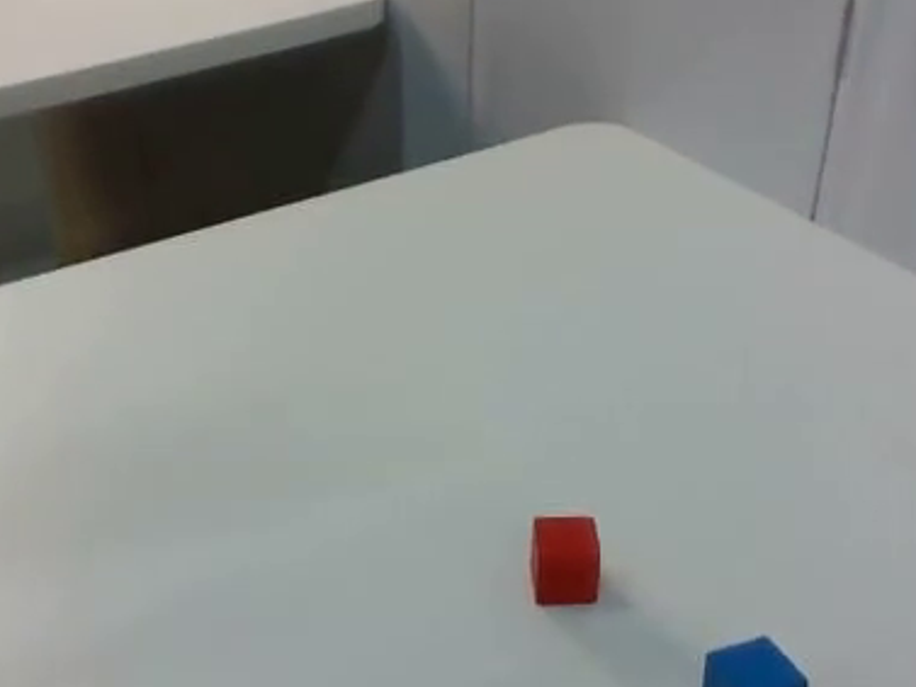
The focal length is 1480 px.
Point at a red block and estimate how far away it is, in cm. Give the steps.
Location: (562, 540)
Endpoints: (566, 518), (566, 603)
Apparent size = 603 - 518 = 85 px
Actual size ≈ 3.9 cm
Depth = focal length × actual size / apparent size = 1480 × 3.9 / 85 = 67.9 cm
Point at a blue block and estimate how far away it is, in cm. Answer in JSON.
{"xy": [751, 685], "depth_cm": 59.4}
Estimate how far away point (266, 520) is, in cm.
73.9
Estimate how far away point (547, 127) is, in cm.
119.7
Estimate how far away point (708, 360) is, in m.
0.85
